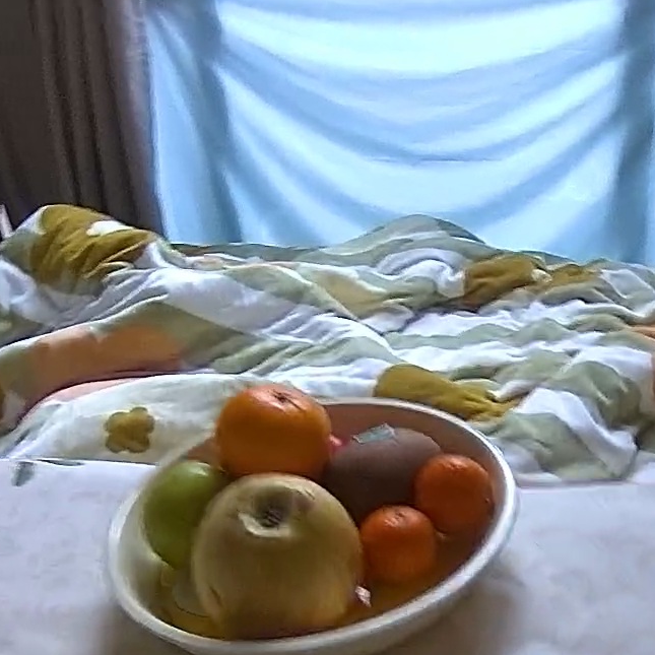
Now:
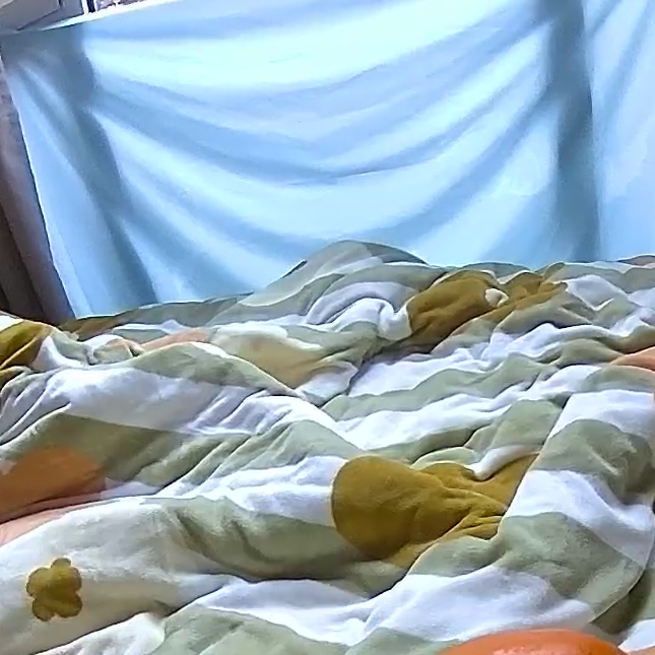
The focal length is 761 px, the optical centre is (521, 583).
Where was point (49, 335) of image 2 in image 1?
[153, 242]
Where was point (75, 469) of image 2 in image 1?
[160, 349]
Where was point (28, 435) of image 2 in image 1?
[126, 313]
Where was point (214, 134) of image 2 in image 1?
[320, 105]
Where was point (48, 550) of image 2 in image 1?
[127, 400]
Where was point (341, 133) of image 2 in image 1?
[431, 123]
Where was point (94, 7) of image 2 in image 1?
out of view
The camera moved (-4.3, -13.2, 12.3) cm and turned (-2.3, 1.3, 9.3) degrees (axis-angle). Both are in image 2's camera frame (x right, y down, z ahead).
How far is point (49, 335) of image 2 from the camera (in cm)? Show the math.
In image 1: (153, 242)
Lens distortion: too large to triangulate
Estimated depth ≈ 80.5 cm
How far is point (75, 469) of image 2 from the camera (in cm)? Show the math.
In image 1: (160, 349)
Lens distortion: too large to triangulate
Estimated depth ≈ 73.2 cm
